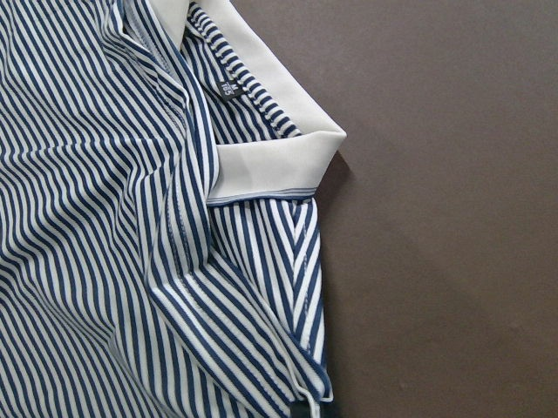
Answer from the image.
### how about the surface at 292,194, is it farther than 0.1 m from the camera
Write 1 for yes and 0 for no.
1

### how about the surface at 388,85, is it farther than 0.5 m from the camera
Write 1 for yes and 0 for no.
0

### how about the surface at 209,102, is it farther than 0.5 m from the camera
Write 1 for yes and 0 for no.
0

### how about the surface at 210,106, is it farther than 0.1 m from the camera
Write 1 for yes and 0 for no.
1

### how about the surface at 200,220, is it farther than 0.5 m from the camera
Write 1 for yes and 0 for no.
0

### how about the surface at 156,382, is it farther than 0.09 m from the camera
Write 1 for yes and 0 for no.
1

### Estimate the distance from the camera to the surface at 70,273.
approximately 0.249 m

